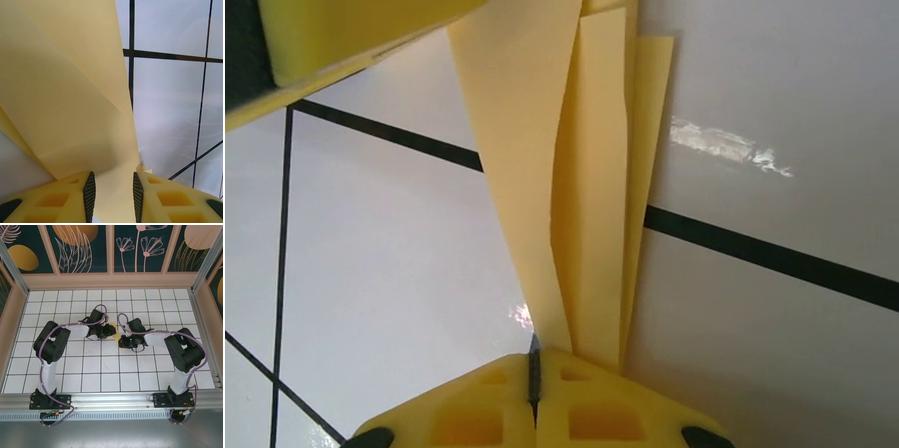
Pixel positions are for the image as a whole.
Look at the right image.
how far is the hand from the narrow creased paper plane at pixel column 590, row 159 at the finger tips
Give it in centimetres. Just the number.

4.6

